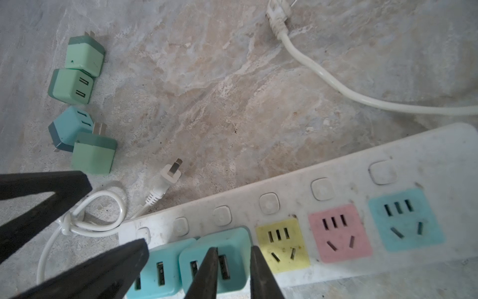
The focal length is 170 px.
Find the gripper displacement, left-right and up-down in the camera view, that aligns it with the blue square socket block located at (404,217). A rough figure will do. Answer: Shift 12 cm to the right and 0 cm up.
Work out how much the end effector should move sideways and vertically to point at the teal plug located at (73,121). A rough figure will do. Answer: 21 cm to the left and 3 cm up, then it's aligned.
How far should you strafe to line up with the long white power strip located at (430,162)? A rough figure will do. Answer: It's 14 cm to the right.
vertical offset, wrist-cam image, gripper line to the long white power strip located at (430,162)
A rough figure will do. Answer: It's 3 cm up.
After going 2 cm forward, am I still short of the long white power strip located at (430,162)? Answer: yes
